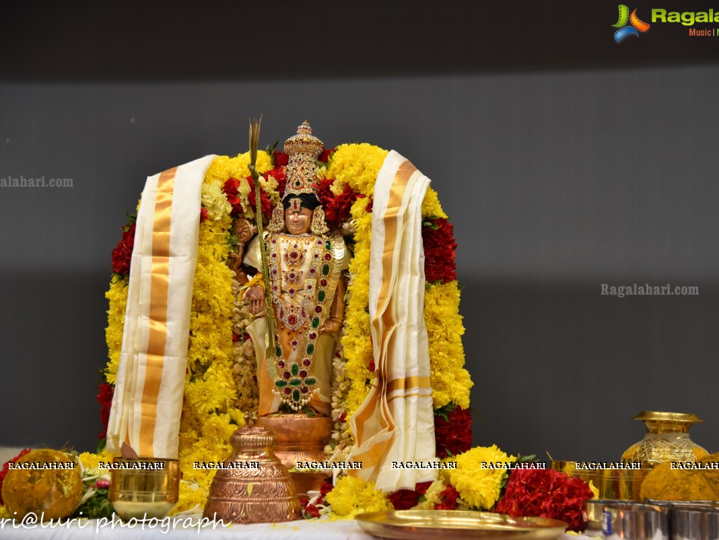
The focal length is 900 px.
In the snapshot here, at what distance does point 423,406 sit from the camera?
384cm

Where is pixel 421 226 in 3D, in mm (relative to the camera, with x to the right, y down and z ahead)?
(284, -196, 4106)

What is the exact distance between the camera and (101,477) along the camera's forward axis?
354 centimetres

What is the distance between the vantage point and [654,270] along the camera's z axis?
496 cm

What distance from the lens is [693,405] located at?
4865 mm

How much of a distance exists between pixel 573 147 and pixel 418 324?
71.5 inches

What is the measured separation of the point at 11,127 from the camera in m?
5.42

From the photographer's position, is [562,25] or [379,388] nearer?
[379,388]

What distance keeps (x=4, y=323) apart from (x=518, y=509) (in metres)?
3.37

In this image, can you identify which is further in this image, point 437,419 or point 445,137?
point 445,137

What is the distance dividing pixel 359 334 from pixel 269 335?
1.37 feet

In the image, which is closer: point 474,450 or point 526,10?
point 474,450

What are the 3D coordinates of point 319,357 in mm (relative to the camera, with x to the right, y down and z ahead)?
(-185, 404, 4167)

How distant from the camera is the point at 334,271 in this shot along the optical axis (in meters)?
4.18

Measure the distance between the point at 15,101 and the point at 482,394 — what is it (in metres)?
3.26

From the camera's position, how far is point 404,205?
3998mm

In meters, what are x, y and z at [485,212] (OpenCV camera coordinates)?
(0.73, -0.33, 5.20)

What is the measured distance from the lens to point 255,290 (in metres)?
4.19

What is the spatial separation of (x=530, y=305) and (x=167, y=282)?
6.95ft

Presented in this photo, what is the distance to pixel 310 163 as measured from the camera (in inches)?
171

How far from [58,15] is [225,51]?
1.04m
